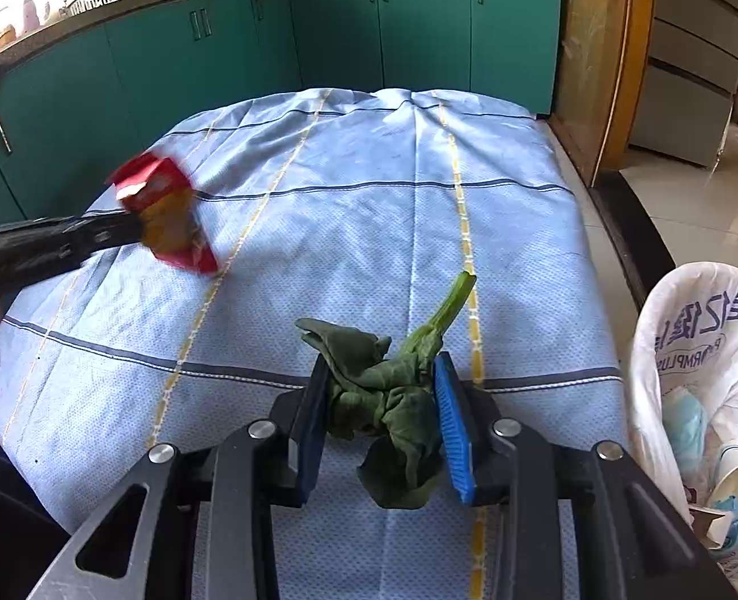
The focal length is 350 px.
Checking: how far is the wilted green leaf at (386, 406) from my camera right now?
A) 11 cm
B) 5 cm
A
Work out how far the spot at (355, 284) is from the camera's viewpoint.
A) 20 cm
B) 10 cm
A
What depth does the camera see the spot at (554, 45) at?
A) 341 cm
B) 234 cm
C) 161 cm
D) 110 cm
D
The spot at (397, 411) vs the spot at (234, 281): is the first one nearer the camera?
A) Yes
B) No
A
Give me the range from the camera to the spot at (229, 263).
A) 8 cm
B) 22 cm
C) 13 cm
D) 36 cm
B
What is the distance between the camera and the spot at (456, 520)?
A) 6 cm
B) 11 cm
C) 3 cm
B
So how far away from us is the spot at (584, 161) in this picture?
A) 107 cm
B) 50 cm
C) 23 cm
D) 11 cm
A
